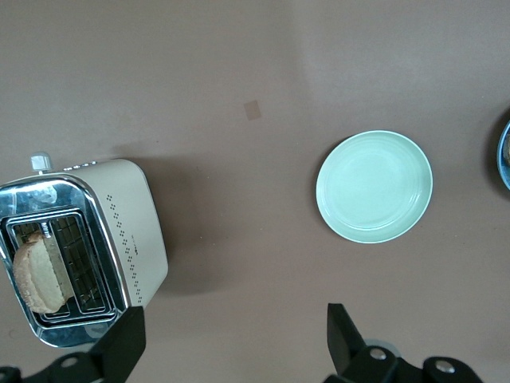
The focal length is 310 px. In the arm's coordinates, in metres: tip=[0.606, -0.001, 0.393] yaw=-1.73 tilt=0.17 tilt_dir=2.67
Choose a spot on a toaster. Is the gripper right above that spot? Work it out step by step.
Toaster: at (84, 248)
Where the gripper would land: (263, 174)
Error right in the image ≈ -0.238 m
Error up in the image ≈ -0.067 m
Image right, in the arm's axes = (cos(yaw), sin(yaw)) = (cos(-1.73), sin(-1.73)) = (-0.159, -0.987)
Image up, in the arm's axes = (-sin(yaw), cos(yaw)) = (0.987, -0.159)
Move = error right · image right + error up · image up = -0.238 · (-0.159, -0.987) + (-0.067) · (0.987, -0.159) = (-0.028, 0.246) m
New position = tip + move = (0.606, -0.001) + (-0.028, 0.246) = (0.578, 0.245) m
Length of the move = √((-0.028)² + 0.246²) = 0.248 m
Lined up (within 0.02 m)? 0.248 ≥ 0.02, so no
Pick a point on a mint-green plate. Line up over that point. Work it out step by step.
Mint-green plate: at (375, 186)
Where the gripper would land: (263, 174)
Error right in the image ≈ 0.200 m
Error up in the image ≈ -0.023 m
Image right, in the arm's axes = (cos(yaw), sin(yaw)) = (cos(-1.73), sin(-1.73)) = (-0.159, -0.987)
Image up, in the arm's axes = (-sin(yaw), cos(yaw)) = (0.987, -0.159)
Move = error right · image right + error up · image up = 0.200 · (-0.159, -0.987) + (-0.023) · (0.987, -0.159) = (-0.055, -0.194) m
New position = tip + move = (0.606, -0.001) + (-0.055, -0.194) = (0.551, -0.195) m
Length of the move = √((-0.055)² + (-0.194)²) = 0.202 m
Lined up already (within 0.02 m)? 0.202 ≥ 0.02, so no
